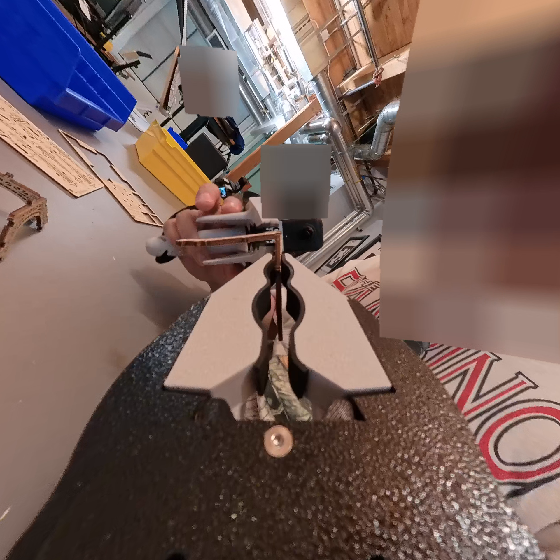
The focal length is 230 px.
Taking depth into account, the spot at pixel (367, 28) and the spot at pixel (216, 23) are 415 cm apart.
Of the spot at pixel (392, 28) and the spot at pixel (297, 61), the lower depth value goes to the spot at pixel (392, 28).
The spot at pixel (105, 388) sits 15 cm from the camera.
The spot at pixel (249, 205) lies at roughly 19 cm from the camera.
